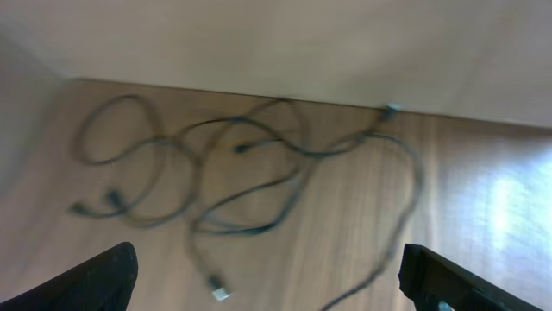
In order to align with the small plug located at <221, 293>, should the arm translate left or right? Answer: left
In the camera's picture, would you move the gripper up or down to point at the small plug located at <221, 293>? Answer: down
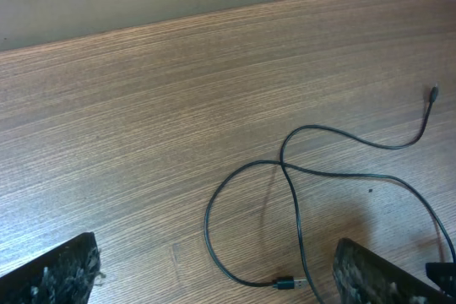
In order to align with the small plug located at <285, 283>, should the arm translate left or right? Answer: right
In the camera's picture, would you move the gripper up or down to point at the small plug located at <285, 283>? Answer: down
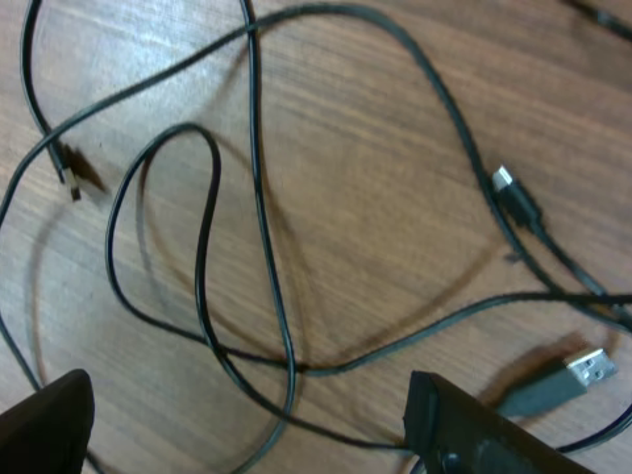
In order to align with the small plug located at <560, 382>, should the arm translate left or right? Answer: right
